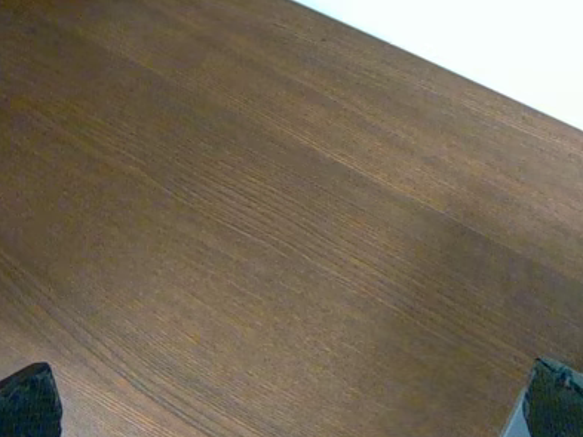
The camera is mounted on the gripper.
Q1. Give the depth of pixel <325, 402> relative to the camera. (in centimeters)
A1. The distance between the lens and pixel <325, 402> is 40.5 cm.

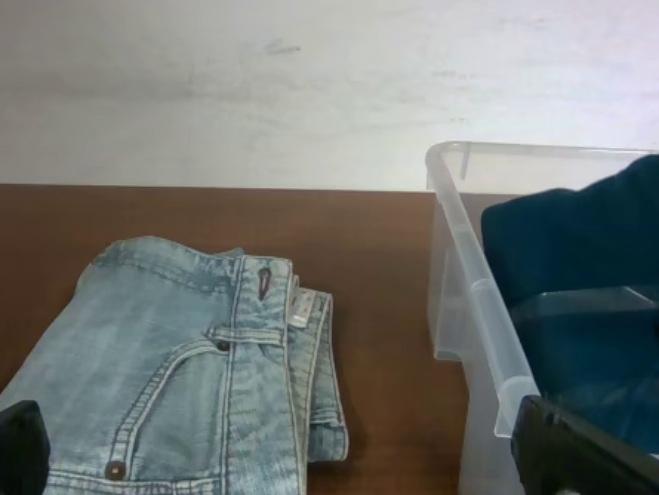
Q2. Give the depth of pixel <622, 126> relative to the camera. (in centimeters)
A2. The distance between the lens and pixel <622, 126> is 60.4 cm.

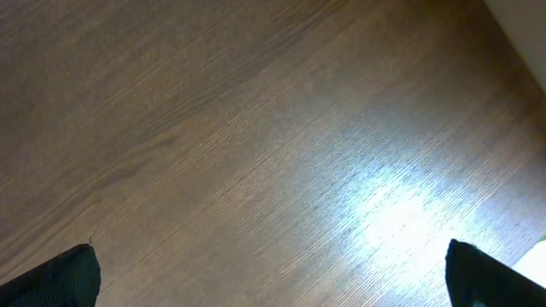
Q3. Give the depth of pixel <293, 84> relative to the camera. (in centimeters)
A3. The distance between the lens and pixel <293, 84> is 35.9 cm.

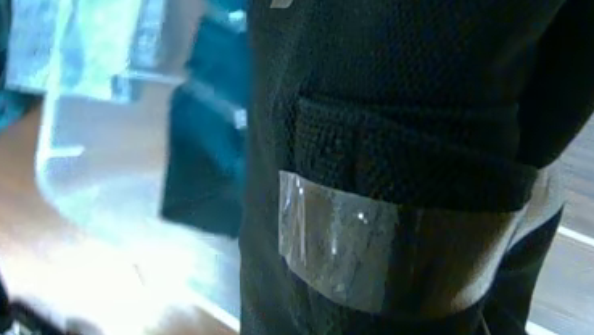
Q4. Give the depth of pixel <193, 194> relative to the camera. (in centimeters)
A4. The distance between the lens and pixel <193, 194> is 37.6 cm.

